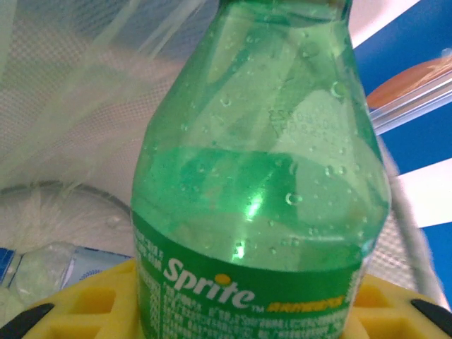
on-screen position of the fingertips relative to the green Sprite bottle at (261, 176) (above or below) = below
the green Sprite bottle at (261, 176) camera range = 5 centimetres
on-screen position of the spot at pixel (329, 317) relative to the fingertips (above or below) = below
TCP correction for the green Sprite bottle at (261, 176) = 1 centimetre right, 5 centimetres up
